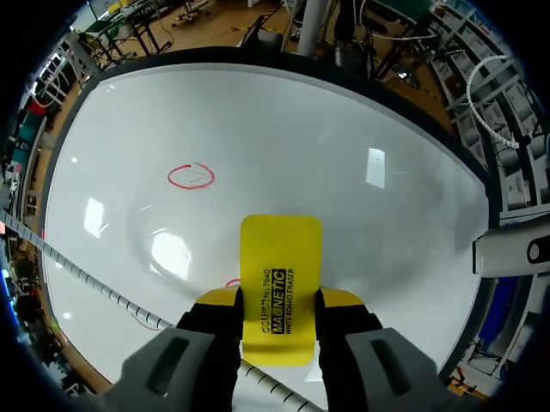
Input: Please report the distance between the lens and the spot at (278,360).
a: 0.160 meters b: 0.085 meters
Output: b
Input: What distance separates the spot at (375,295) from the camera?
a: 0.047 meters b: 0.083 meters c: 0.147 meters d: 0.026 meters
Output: c
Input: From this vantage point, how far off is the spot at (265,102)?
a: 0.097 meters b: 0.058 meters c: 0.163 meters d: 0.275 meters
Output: c
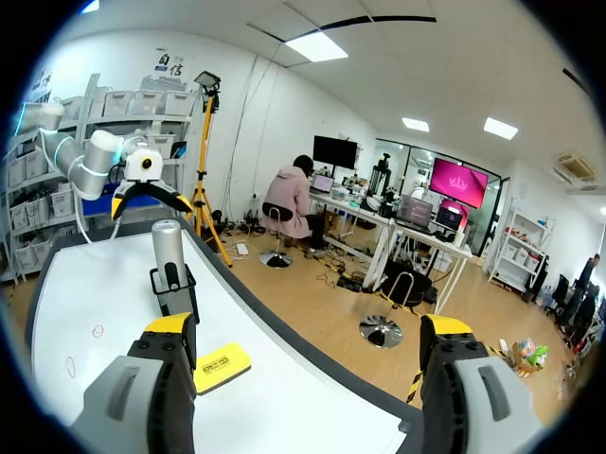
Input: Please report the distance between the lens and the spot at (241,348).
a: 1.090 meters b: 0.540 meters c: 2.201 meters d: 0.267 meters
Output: d
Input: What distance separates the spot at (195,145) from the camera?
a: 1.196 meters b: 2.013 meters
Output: b
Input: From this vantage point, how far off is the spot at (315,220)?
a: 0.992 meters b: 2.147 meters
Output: b
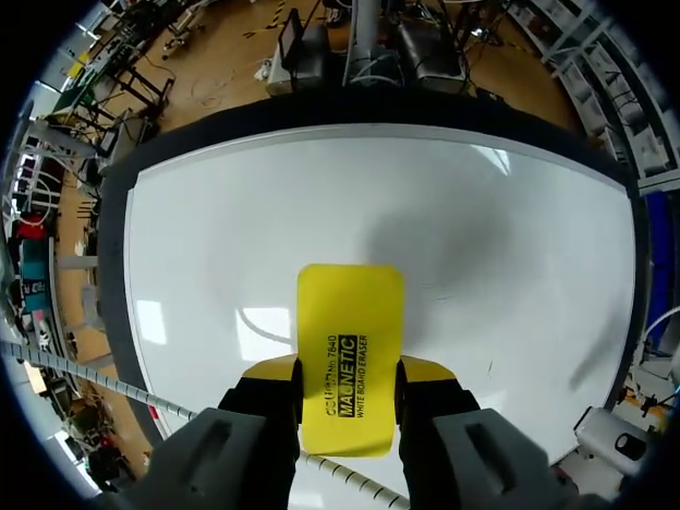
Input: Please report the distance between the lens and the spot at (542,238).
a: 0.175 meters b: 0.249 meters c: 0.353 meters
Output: a
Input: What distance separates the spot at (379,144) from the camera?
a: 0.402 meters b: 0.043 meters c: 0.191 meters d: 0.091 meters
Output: c
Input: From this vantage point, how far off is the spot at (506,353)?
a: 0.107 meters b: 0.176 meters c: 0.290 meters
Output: b
